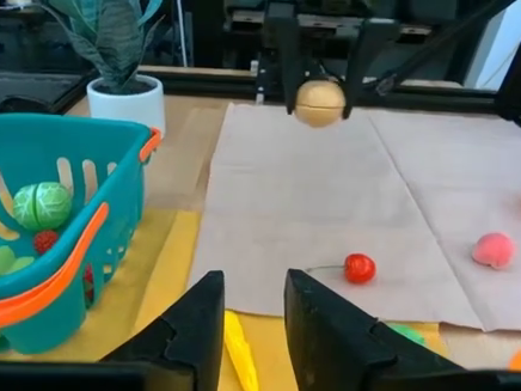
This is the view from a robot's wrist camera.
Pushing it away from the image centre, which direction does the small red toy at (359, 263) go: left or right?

right

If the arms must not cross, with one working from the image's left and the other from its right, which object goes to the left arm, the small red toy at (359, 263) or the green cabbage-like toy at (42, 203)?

the green cabbage-like toy

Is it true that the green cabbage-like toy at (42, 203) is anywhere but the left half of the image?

no

